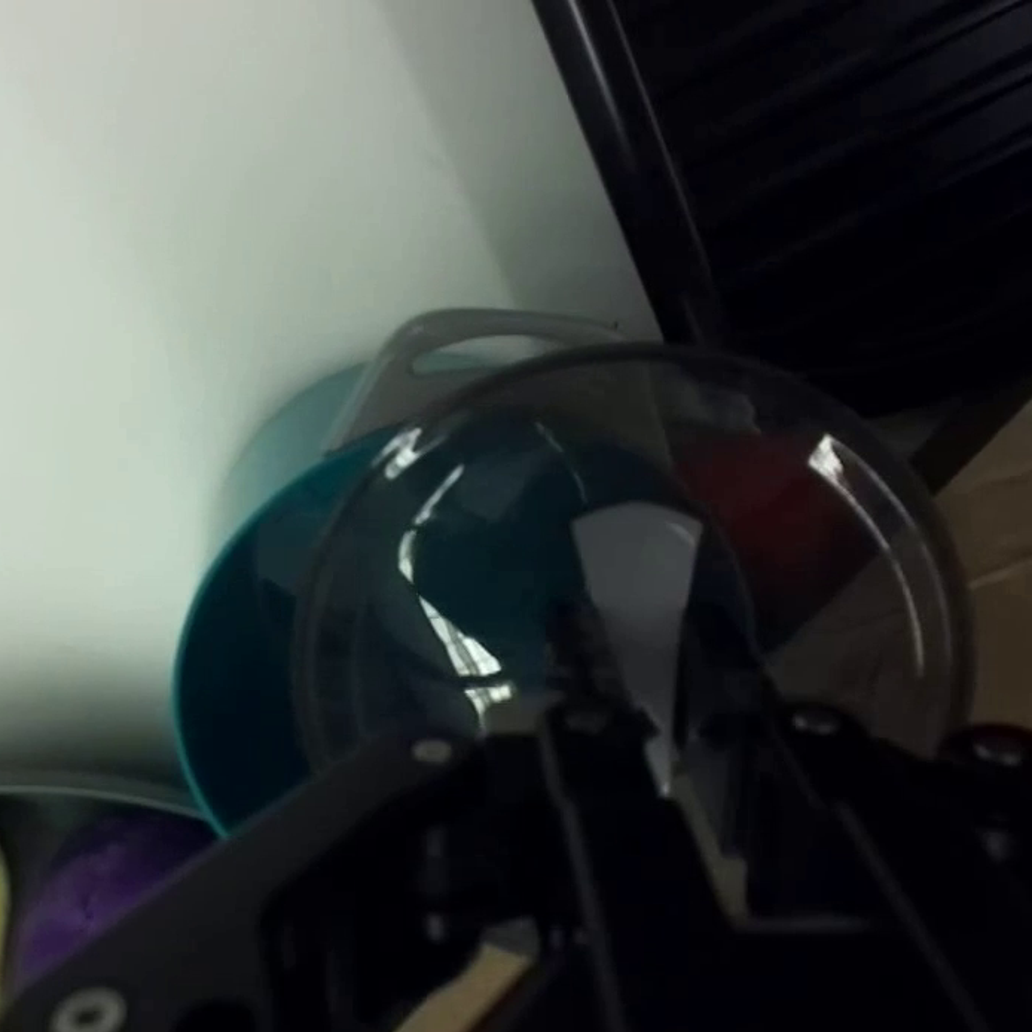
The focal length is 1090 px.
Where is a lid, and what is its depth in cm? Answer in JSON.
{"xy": [641, 485], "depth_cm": 17.4}
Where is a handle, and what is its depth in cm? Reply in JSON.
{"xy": [403, 388], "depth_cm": 19.3}
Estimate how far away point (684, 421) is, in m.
0.173
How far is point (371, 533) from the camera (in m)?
0.178
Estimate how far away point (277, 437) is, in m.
0.264
